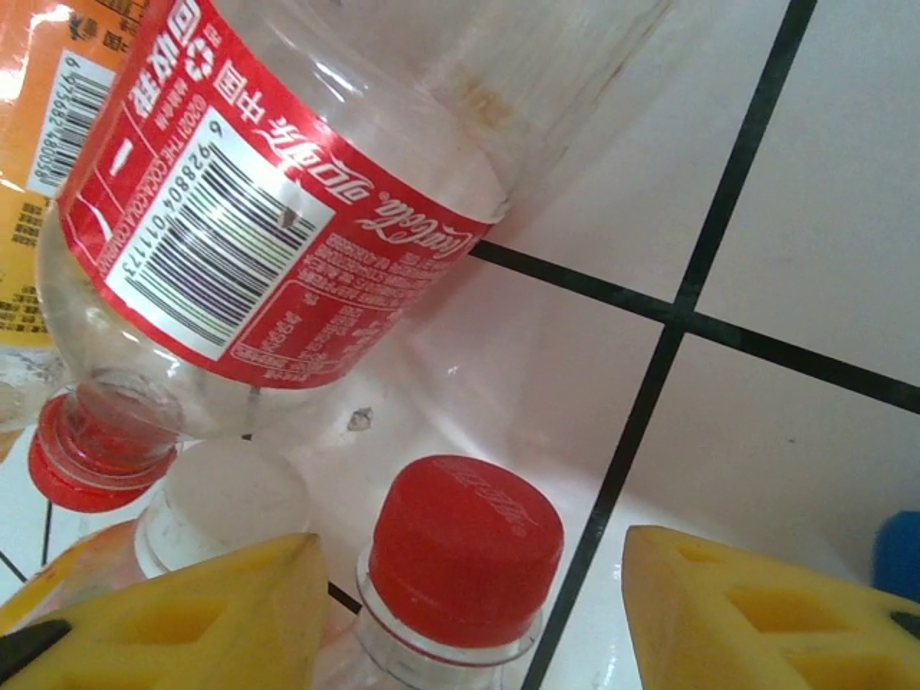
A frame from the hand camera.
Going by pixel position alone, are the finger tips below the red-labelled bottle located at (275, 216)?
Yes.
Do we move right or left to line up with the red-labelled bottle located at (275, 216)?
The red-labelled bottle located at (275, 216)? left.
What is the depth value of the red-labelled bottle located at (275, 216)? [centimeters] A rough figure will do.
I'd say 8 centimetres.
